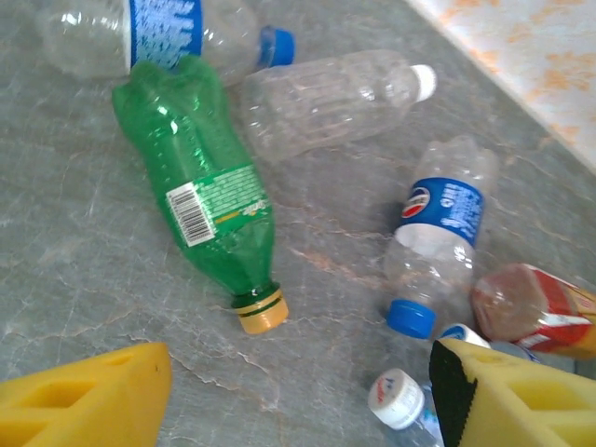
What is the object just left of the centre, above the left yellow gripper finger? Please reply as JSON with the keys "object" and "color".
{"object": "plastic bottle", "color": "green"}
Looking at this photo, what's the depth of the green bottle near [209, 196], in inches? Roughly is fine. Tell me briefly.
About 7 inches.
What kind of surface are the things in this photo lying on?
A grey, marble-look surface with pale veins
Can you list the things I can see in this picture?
There are several clear plastic bottles, some with blue labels or caps, a green bottle with a yellow cap, a bottle with a red label, and two yellow gripper fingers.
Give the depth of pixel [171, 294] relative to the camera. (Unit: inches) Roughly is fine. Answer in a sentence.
The depth is 9 inches.
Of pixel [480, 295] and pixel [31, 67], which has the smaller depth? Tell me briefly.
Pixel [31, 67], it seems.
